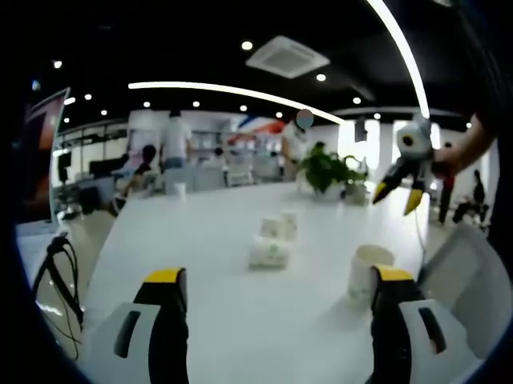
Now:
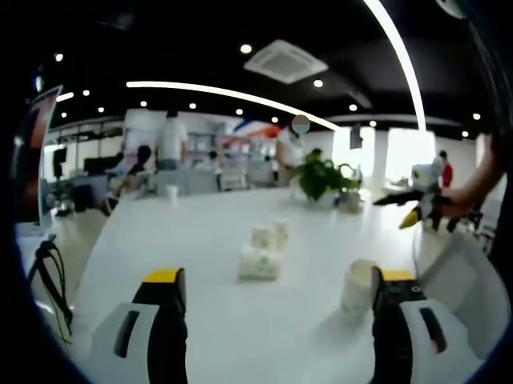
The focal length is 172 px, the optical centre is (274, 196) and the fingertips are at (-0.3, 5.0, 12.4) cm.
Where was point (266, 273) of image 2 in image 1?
[276, 261]
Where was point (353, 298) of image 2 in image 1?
[360, 282]
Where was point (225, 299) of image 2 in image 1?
[234, 288]
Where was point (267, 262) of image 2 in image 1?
[276, 250]
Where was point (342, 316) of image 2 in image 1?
[349, 302]
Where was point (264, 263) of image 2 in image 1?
[274, 252]
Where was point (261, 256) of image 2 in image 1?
[271, 245]
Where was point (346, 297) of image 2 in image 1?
[353, 282]
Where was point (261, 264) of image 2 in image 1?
[271, 253]
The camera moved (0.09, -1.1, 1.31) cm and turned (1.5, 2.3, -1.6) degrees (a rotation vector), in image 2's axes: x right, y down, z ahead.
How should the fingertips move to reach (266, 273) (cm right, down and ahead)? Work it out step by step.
Match in image 1: (276, 261)
Lens distortion: small
Without the rotation = (276, 261) rotated by (-1.5, -2.3, 1.6) degrees = (267, 266)
Parallax in y = 266 - 273 = -7 px, too small to triangulate
Depth by eye ≈ 32.2 cm
Right of the camera ≈ -1.7 cm
Down from the camera ≈ 15.5 cm
Offset = (right, down, depth) - fingertips = (-1.7, 15.5, 32.2) - (-0.3, 5.0, 12.4) = (-1.4, 10.5, 19.8) cm
Would the fingertips close on that exact spot? no
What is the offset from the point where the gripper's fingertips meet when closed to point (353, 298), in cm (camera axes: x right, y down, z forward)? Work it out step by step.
Match in image 1: (360, 282)
Lens distortion: too large to triangulate
Depth by eye ≈ 19.2 cm
Right of the camera ≈ 11.0 cm
Down from the camera ≈ 14.3 cm
Offset = (right, down, depth) - fingertips = (11.0, 14.3, 19.2) - (-0.3, 5.0, 12.4) = (11.3, 9.3, 6.8) cm
Would the fingertips close on that exact spot? no
